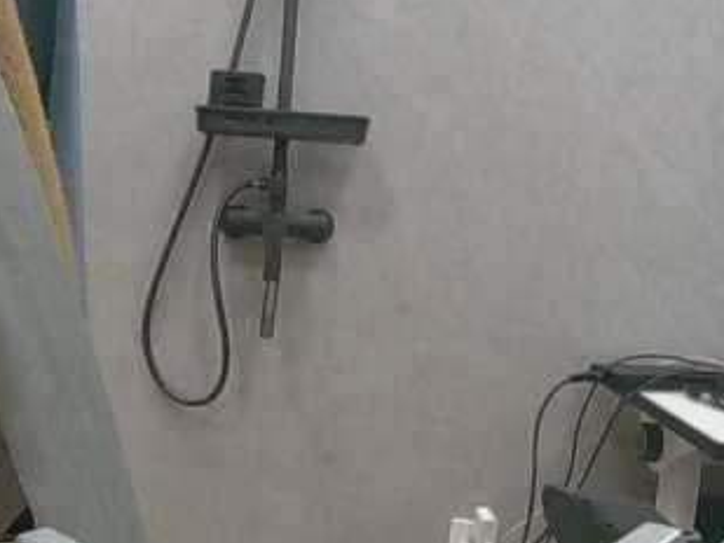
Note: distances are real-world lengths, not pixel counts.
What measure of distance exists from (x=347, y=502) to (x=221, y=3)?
35.90 inches

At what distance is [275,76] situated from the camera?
159.3 centimetres

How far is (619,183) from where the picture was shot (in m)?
1.653

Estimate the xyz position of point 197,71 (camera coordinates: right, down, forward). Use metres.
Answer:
(-0.285, -0.346, 1.586)

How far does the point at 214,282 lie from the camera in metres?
1.551

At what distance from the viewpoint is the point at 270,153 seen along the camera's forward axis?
5.222 ft

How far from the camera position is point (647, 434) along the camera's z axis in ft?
4.693

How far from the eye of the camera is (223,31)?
158.3 centimetres

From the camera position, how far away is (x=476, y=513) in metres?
1.685

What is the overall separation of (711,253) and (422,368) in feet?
1.786

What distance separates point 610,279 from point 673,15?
46.5 cm

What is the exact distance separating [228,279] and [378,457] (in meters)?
0.420

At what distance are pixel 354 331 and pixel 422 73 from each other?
0.464m

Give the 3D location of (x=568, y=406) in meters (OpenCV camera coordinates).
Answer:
(0.362, 0.239, 1.660)

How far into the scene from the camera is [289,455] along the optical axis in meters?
1.658

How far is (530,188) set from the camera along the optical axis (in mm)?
1644

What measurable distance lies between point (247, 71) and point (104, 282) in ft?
1.464

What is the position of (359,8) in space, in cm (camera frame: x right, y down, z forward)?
(-0.6, -45.2, 159.6)
